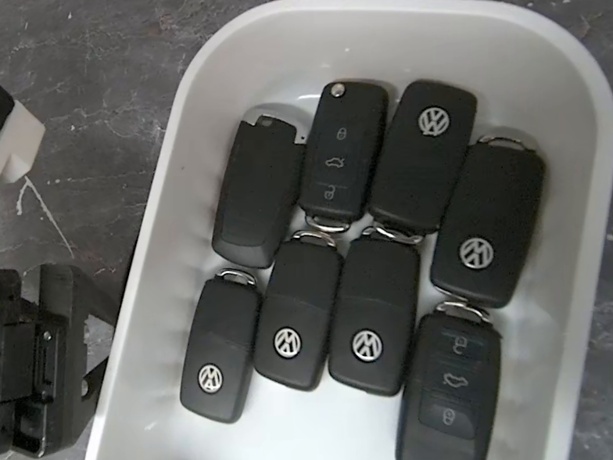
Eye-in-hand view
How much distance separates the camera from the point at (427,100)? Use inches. About 10.0 in from the camera.
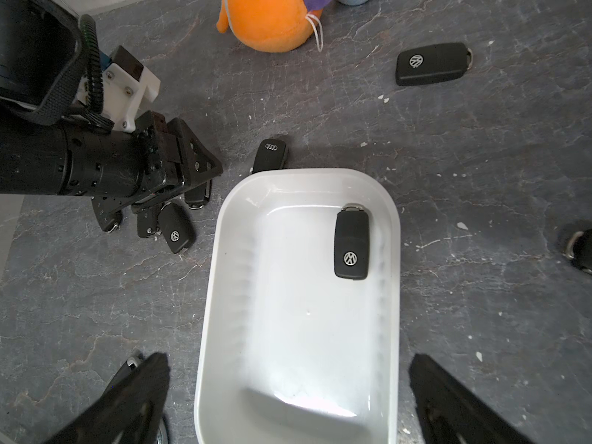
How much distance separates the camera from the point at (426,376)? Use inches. About 3.3 in from the camera.
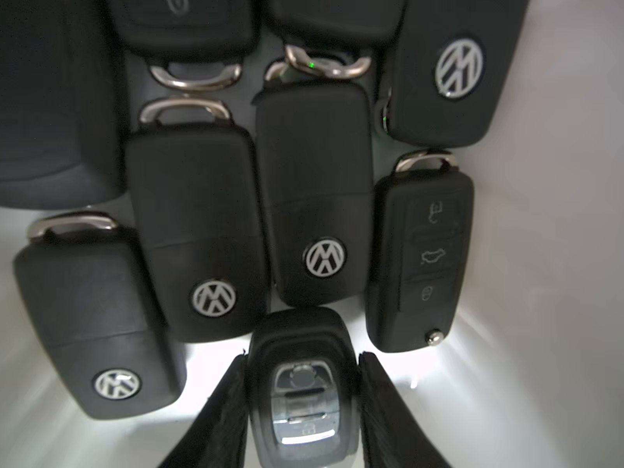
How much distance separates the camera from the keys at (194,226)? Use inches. About 2.7 in from the camera.
